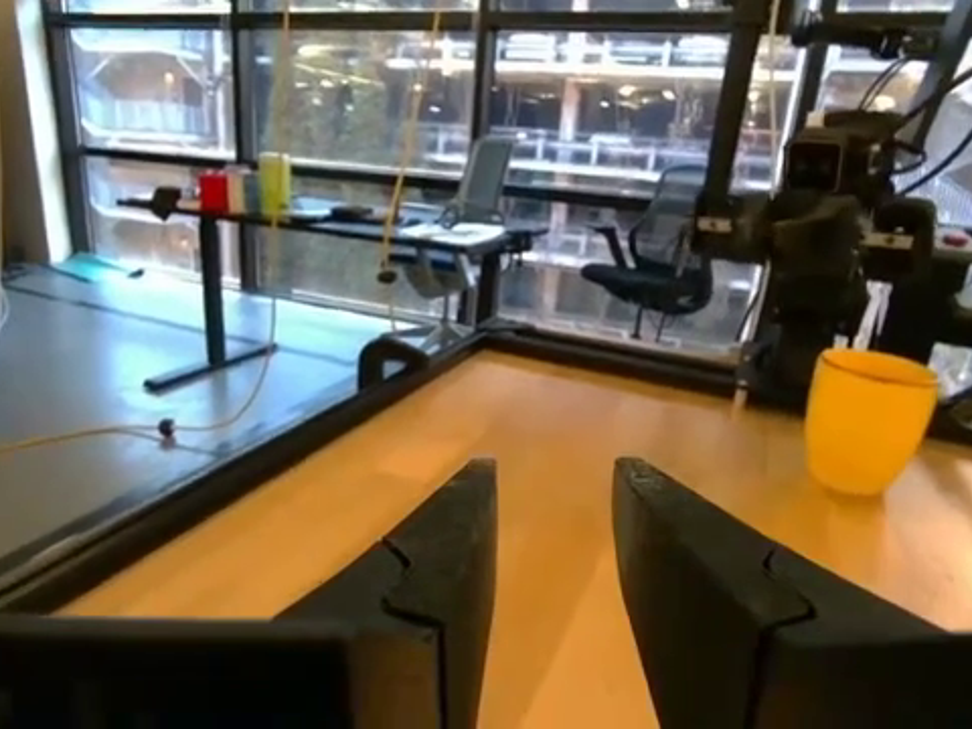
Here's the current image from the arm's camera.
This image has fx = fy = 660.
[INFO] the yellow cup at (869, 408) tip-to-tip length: 4.8 inches.
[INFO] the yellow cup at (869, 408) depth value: 19.5 inches.
